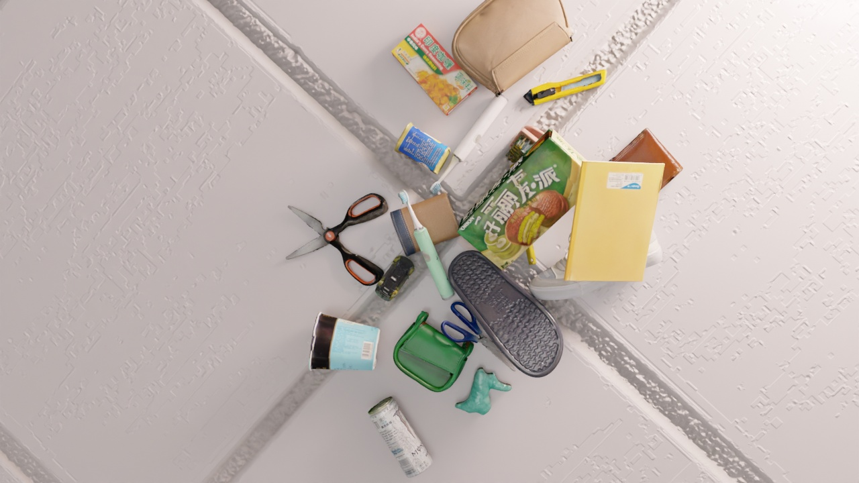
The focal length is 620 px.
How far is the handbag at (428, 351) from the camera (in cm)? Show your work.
Opposite edges: (401, 336), (459, 375)
Real span across the line of sight ~ 13.1 cm
Span in the image = sqrt((459 - 401)**2 + (375 - 336)**2) = 70 px
Depth = focal length * real span / span in the image = 620 * 13.1 / 70 = 116.0 cm
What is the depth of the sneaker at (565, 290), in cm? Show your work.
Opposite edges: (530, 291), (661, 248)
Real span across the line of sight ~ 24.4 cm
Span in the image = sqrt((661 - 530)**2 + (291 - 248)**2) = 138 px
Depth = focal length * real span / span in the image = 620 * 24.4 / 138 = 109.6 cm
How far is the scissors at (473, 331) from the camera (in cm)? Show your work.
Opposite edges: (457, 300), (511, 370)
Real span across the line of sight ~ 16.6 cm
Span in the image = sqrt((511 - 457)**2 + (370 - 300)**2) = 88 px
Depth = focal length * real span / span in the image = 620 * 16.6 / 88 = 117.0 cm
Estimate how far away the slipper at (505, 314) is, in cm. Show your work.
Opposite edges: (457, 254), (556, 366)
Real span across the line of sight ~ 27.3 cm
Span in the image = sqrt((556 - 457)**2 + (366 - 254)**2) = 149 px
Depth = focal length * real span / span in the image = 620 * 27.3 / 149 = 113.6 cm
